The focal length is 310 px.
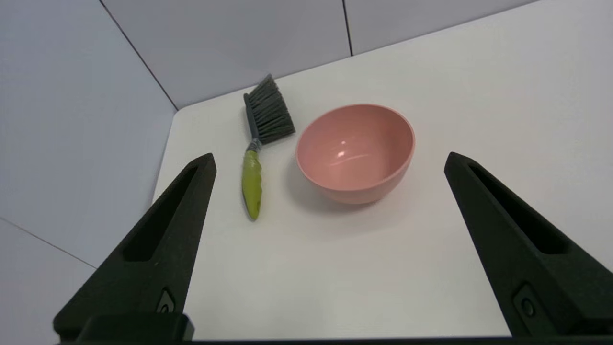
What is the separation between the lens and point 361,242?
37.7 cm

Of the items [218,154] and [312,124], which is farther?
[218,154]

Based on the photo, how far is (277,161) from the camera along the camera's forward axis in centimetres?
50.5

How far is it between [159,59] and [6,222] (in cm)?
40.8

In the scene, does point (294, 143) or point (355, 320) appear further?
point (294, 143)

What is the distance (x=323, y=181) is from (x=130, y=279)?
36.2 centimetres

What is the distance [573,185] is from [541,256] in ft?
1.226

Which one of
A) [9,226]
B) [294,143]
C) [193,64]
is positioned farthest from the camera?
[193,64]

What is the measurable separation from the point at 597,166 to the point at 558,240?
1.296ft

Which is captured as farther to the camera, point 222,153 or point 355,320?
point 222,153

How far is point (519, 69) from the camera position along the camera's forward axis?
49.8 cm

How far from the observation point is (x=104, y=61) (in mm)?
490

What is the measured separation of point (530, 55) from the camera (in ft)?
1.682

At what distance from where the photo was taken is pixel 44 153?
35.4cm

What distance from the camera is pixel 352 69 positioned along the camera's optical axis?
0.623m

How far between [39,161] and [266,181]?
275 millimetres

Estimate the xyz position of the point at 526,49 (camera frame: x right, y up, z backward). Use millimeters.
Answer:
(369, 218, -525)

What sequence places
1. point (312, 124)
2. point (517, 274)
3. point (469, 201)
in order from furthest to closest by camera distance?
point (312, 124)
point (469, 201)
point (517, 274)

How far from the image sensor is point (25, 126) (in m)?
0.338

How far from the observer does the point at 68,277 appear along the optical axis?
34.8cm

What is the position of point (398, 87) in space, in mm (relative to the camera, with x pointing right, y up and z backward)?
(154, 158, -547)

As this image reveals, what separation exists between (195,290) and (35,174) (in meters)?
0.222

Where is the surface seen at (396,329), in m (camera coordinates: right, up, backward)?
(0.085, -0.153, -0.307)
